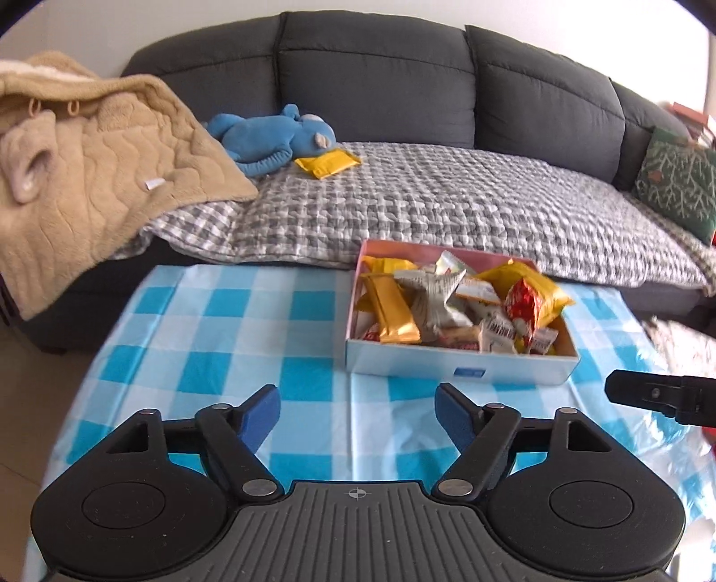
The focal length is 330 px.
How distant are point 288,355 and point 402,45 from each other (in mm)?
908

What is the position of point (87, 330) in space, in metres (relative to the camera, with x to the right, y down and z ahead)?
(-0.601, 0.045, 0.564)

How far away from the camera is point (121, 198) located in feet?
1.53

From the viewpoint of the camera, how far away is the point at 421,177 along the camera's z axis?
622 mm

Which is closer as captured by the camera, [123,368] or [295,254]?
[123,368]

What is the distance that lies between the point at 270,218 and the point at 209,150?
253mm

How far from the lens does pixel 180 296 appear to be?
1.337 feet

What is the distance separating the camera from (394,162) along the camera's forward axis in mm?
694

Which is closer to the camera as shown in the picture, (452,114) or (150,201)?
(150,201)

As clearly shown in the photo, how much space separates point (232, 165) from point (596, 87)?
117.8cm

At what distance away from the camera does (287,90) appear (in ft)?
2.49

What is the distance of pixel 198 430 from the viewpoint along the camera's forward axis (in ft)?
0.27

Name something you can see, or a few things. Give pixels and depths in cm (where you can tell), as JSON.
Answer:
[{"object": "beige quilted garment", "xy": [90, 166], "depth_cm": 44.2}, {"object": "grey checked cover", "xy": [425, 211], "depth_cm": 49.2}, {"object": "blue checked tablecloth", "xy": [224, 331], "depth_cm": 36.9}, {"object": "dark grey sofa", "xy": [376, 81], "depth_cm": 75.1}, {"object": "green cushion", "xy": [676, 184]}, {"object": "silver packet", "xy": [430, 291], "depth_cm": 33.5}]

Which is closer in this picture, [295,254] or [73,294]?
[295,254]

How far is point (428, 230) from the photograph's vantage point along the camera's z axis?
478 millimetres

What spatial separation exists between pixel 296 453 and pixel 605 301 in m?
0.52

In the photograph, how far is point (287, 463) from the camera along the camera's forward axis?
10.27 inches

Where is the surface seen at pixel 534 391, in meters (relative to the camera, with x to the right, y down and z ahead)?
(0.189, 0.087, 0.319)
